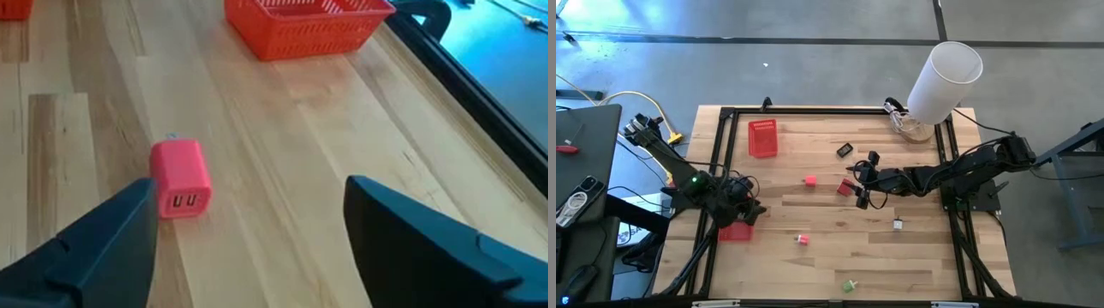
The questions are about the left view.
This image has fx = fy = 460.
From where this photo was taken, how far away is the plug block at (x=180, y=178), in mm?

about 282 millimetres

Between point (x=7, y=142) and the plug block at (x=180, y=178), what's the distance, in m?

about 0.129 metres

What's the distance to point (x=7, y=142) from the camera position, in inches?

about 11.7 inches

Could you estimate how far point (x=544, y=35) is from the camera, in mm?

about 2894 millimetres

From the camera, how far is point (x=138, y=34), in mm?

about 422 millimetres

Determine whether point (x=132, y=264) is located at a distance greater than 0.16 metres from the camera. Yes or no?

no

